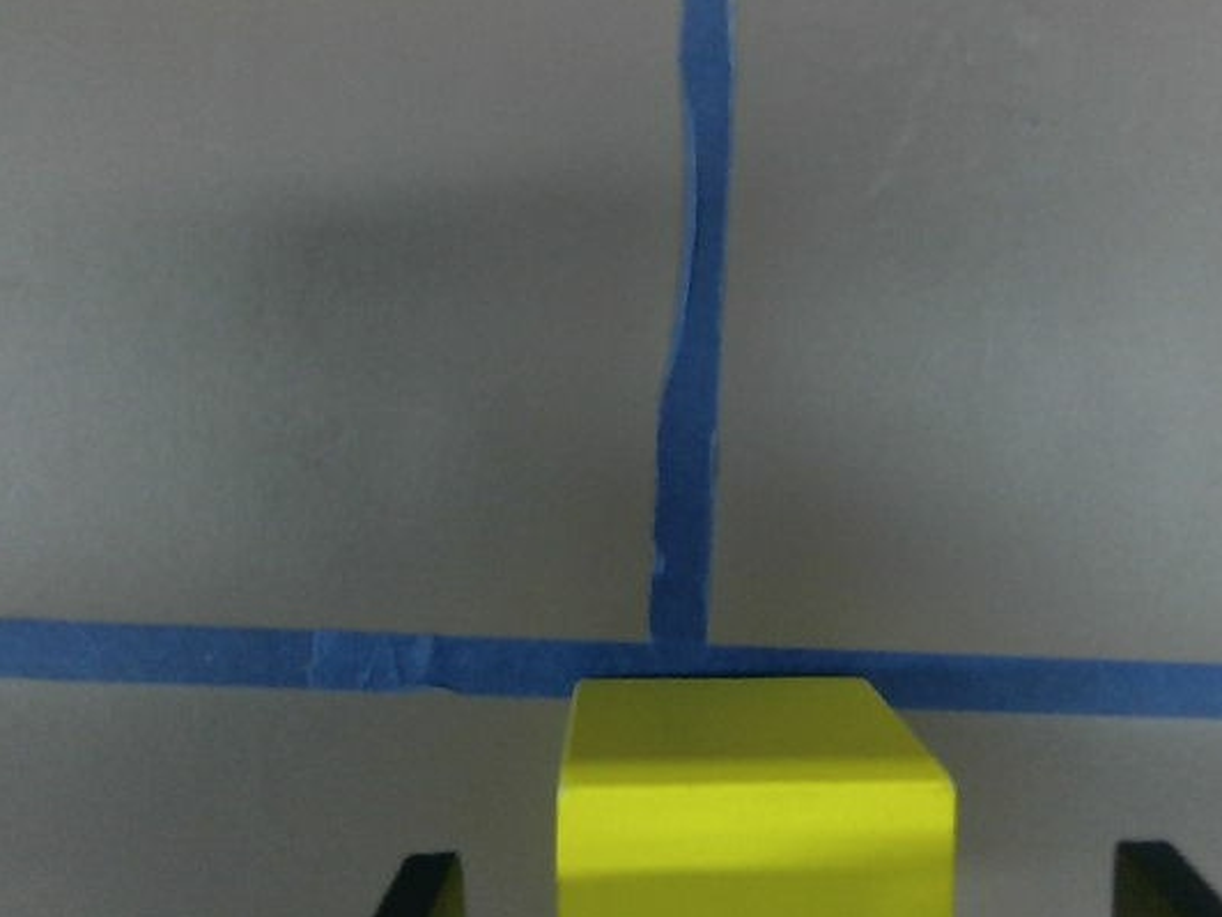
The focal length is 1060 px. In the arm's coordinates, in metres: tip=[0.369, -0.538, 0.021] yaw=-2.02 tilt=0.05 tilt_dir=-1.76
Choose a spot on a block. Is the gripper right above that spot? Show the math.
Block: pixel (749, 851)
Going straight down, the gripper lands at: (779, 870)
Offset right in the image ≈ -0.007 m
Offset up in the image ≈ 0.014 m
Image right, in the arm's axes = (cos(yaw), sin(yaw)) = (cos(-2.02), sin(-2.02)) = (-0.434, -0.901)
Image up, in the arm's axes = (-sin(yaw), cos(yaw)) = (0.901, -0.434)
Move = offset right · image right + offset up · image up = -0.007 · (-0.434, -0.901) + 0.014 · (0.901, -0.434) = (0.016, 0.000) m
Goal = tip + move = (0.369, -0.538) + (0.016, 0.000) = (0.385, -0.538) m
Length of the move = √(0.016² + 0.000²) = 0.016 m
Lined up (within 0.02 m)? 0.016 < 0.02, so yes
